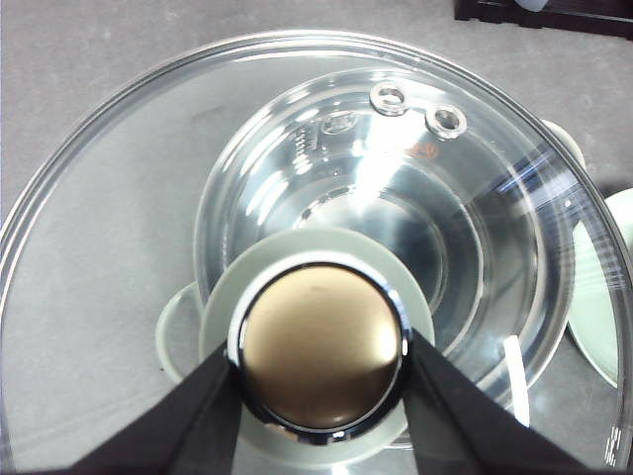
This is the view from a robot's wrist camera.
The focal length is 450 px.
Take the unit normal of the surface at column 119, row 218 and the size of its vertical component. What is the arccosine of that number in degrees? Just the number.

0

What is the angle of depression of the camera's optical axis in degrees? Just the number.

79

